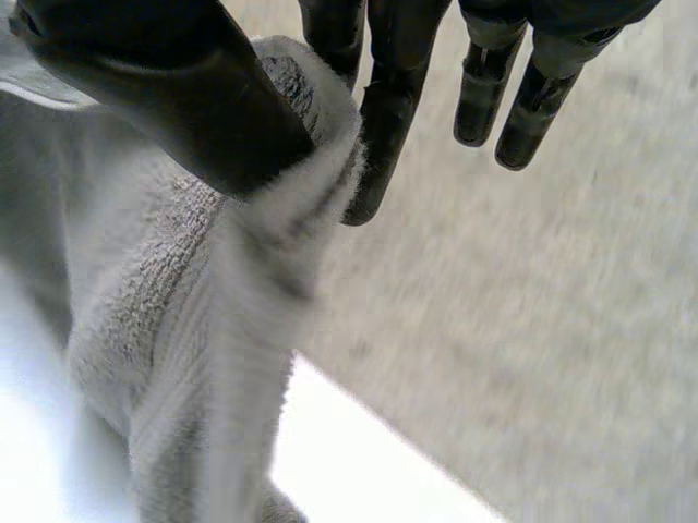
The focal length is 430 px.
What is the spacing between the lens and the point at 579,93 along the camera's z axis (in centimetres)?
54.9

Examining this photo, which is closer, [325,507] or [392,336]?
[325,507]

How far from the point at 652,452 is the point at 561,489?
119mm

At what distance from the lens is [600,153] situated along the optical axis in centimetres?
54.0

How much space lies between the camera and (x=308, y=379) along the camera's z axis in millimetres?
635

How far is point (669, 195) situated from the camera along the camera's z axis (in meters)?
0.513

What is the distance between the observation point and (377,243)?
0.646m

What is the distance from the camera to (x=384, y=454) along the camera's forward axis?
0.567 m

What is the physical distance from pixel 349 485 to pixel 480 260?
0.330m

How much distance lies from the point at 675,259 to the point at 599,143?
0.168 meters

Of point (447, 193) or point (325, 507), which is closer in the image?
point (325, 507)

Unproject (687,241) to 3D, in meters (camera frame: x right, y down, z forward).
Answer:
(0.407, -0.020, 0.506)

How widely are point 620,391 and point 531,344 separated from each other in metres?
0.115

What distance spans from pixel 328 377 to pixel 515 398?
10.67 inches

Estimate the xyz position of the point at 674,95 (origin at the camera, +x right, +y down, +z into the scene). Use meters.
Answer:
(0.396, -0.196, 0.512)

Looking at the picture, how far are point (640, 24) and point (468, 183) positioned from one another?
27.7 cm

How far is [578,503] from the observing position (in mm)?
547

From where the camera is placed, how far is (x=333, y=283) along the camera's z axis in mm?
672

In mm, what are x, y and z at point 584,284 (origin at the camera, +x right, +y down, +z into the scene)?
(305, 34, 546)

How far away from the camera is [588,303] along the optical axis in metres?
0.545
